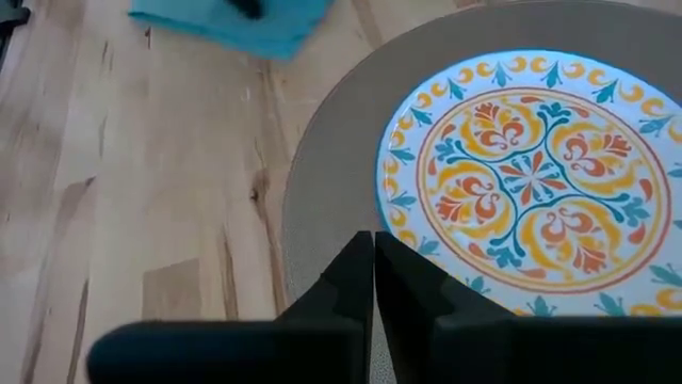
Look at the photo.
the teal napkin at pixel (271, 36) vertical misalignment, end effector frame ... 8.0 centimeters up
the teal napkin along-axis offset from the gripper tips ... 27.8 centimeters
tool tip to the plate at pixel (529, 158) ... 17.4 centimeters
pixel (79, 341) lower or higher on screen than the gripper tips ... lower
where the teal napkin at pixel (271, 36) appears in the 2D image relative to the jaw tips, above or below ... above
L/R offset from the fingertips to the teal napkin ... 8.0 centimeters left
